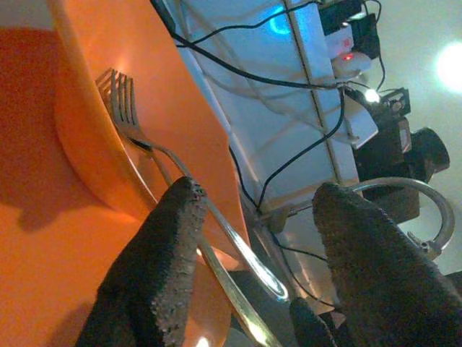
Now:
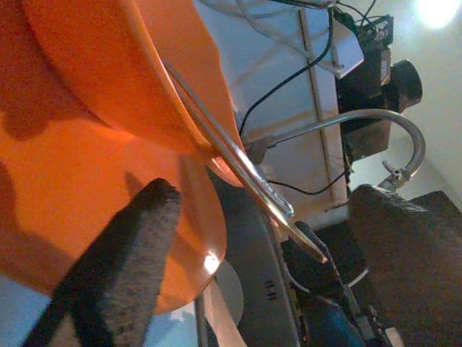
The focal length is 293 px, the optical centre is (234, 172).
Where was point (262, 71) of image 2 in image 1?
[279, 144]
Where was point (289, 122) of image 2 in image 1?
[309, 190]
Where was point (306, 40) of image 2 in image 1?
[320, 114]
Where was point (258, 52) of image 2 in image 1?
[275, 127]
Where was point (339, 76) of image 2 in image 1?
[355, 146]
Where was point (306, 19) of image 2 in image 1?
[318, 97]
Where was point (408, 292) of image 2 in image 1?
on the gripper
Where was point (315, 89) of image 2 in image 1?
[333, 159]
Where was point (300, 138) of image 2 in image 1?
hidden
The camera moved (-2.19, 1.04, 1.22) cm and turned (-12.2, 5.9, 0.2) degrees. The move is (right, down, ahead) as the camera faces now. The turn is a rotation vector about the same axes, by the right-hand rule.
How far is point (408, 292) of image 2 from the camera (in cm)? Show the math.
In image 1: it moves with the camera, so can't triangulate
Depth ≈ 7.0 cm
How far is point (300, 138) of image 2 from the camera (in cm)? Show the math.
In image 1: hidden, so can't triangulate
Depth ≈ 67.0 cm
